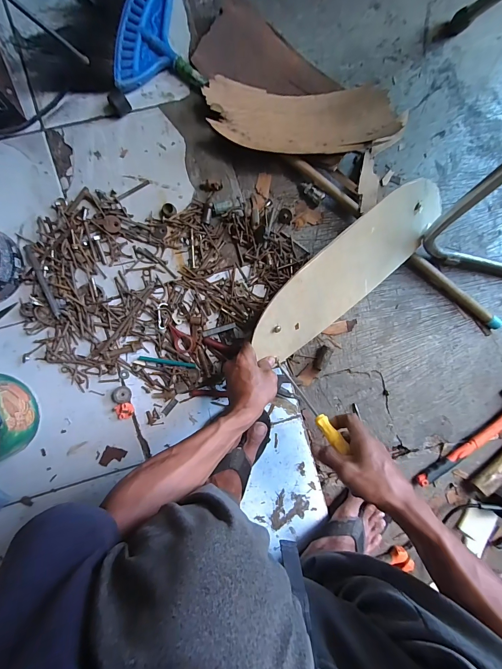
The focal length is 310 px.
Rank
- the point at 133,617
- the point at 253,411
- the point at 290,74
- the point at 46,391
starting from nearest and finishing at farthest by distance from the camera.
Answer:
the point at 133,617
the point at 253,411
the point at 46,391
the point at 290,74

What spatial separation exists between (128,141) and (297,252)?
0.351 meters

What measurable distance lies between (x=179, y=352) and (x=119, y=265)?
0.607ft

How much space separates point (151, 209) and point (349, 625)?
641mm

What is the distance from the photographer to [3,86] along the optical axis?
525 millimetres

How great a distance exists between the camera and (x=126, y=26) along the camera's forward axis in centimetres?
53.5

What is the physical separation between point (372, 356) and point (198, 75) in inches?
22.98

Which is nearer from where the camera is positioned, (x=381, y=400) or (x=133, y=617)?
(x=133, y=617)

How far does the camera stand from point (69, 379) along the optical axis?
525 mm

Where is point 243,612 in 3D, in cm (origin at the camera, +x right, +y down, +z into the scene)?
(-0.3, 13.6, 14.0)

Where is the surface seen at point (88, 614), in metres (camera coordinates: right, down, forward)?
(-0.087, 0.149, 0.151)

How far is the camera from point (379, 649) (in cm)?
26.5

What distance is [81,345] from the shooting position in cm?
52.8

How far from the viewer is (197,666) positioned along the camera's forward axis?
0.392ft

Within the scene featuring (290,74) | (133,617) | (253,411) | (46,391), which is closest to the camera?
(133,617)

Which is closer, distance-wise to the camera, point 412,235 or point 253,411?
point 253,411

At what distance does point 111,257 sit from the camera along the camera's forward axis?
0.537m

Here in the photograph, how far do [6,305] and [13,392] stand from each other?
153mm

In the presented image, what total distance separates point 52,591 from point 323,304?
1.490 feet

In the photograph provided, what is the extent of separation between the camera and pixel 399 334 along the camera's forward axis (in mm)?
599

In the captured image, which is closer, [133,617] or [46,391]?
[133,617]

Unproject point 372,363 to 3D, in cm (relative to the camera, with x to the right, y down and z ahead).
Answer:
(23.7, 6.1, 59.4)

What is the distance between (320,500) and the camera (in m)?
0.566
